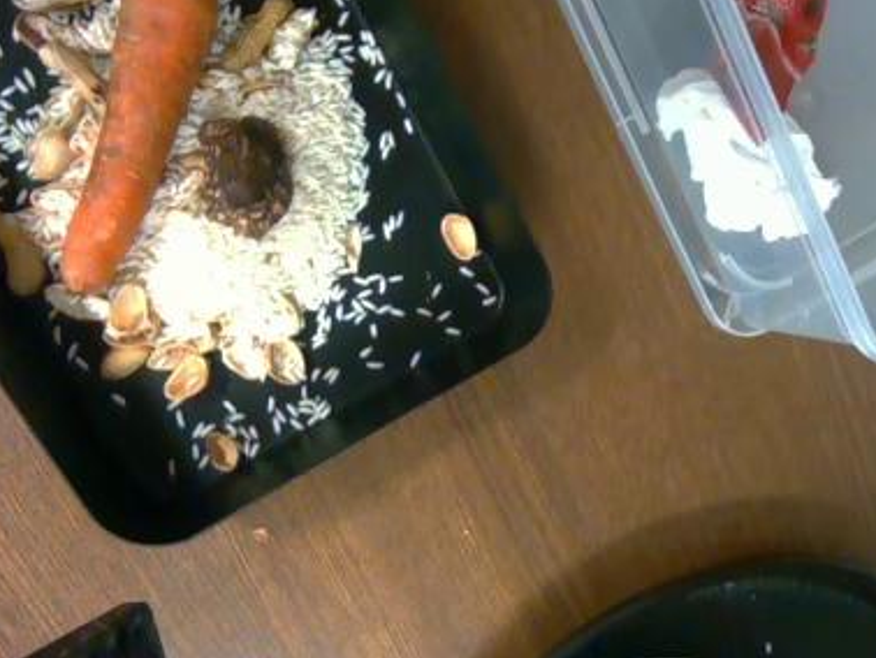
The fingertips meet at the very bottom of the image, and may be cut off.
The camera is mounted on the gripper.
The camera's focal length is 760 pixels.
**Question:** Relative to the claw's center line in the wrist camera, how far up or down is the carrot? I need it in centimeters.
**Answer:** 7.4 up

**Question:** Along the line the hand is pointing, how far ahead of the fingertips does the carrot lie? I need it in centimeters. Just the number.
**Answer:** 21.7

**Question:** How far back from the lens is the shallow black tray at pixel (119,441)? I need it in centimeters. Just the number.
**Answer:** 29.1

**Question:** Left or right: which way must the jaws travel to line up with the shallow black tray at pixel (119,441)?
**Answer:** left

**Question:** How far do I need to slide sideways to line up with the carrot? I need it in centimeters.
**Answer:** 12.6 to the left

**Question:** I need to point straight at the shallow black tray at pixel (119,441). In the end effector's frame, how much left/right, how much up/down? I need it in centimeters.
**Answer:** 16.2 to the left / 7.9 down

